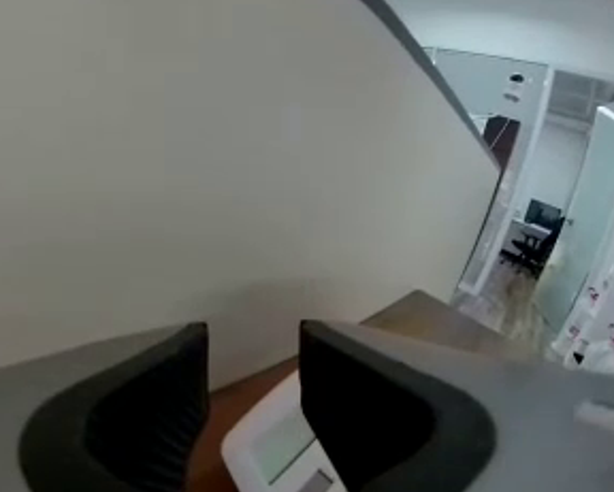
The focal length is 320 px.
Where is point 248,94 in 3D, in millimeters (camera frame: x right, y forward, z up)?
(-24, 122, 63)

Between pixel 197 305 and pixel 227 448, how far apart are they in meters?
0.067

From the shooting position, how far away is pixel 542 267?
142.01 inches

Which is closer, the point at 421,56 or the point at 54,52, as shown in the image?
the point at 54,52

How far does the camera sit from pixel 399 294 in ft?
1.447

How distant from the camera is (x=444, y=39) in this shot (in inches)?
120.15

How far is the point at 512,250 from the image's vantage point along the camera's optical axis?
3.828 m

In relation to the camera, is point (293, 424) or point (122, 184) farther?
point (293, 424)

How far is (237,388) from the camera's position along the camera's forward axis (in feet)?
0.695

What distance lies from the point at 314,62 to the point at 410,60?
117 millimetres

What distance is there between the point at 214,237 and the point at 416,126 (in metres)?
0.213

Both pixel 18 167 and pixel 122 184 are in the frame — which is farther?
pixel 122 184

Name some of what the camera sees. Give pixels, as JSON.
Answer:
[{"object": "calculator", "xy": [297, 486]}]

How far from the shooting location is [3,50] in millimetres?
52

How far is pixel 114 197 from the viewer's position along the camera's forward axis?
0.327ft

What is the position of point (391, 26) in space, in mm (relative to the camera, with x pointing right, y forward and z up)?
(60, 179, 141)

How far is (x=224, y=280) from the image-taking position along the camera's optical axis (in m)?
0.164

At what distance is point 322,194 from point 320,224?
22 mm
